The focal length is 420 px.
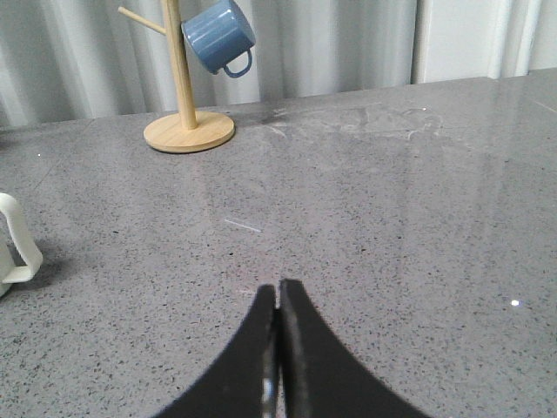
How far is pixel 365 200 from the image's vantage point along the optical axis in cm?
42.2

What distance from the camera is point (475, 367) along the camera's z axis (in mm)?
251

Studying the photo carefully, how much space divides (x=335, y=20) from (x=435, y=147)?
302mm

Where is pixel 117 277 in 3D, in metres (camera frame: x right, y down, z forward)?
(-0.133, 0.063, 0.349)

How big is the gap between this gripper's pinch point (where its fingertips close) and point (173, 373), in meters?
0.18

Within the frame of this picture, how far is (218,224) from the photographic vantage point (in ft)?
1.33

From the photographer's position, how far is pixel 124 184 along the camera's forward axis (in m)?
0.49

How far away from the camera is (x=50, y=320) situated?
0.31 metres

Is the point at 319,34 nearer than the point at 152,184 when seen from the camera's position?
No

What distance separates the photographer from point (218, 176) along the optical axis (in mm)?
493

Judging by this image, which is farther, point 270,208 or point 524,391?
point 270,208

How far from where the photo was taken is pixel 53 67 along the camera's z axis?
689 mm

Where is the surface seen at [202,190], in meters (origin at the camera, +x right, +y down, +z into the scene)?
(-0.087, -0.011, 0.467)

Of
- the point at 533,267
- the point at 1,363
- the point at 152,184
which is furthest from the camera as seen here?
the point at 152,184

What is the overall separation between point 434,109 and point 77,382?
0.56m

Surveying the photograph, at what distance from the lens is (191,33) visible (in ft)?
1.64

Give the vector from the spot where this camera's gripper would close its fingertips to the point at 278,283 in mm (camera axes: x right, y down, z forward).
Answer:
(-3, 32, 209)

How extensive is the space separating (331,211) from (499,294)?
0.530ft

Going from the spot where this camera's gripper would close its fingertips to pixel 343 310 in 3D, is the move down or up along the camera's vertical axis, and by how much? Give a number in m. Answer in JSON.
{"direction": "down", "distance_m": 0.045}

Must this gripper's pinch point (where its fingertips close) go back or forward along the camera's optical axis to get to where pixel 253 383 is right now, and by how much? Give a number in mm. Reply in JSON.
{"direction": "back", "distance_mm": 47}

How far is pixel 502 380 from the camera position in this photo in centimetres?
24.2

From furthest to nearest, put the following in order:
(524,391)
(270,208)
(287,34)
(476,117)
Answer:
(287,34) > (476,117) > (270,208) > (524,391)

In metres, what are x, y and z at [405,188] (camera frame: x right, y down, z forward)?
(0.126, -0.012, 0.436)

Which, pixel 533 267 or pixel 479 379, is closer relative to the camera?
pixel 479 379

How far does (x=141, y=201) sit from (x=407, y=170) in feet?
0.95

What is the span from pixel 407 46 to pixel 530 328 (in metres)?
0.56

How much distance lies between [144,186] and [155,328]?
0.23m
